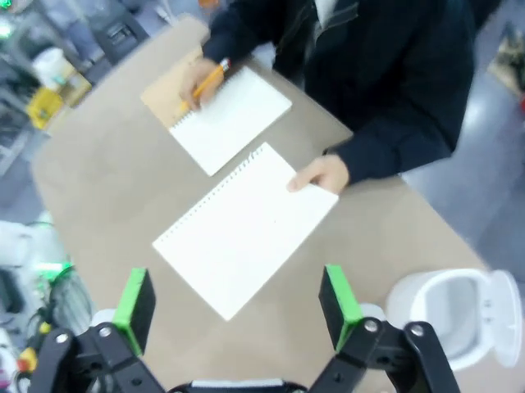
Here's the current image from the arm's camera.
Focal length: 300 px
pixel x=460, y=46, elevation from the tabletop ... 198 mm
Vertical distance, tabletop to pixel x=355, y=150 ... 65 mm
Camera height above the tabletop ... 493 mm
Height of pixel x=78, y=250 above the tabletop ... 0 mm
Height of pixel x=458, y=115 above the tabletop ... 87 mm
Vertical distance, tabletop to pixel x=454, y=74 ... 154 mm
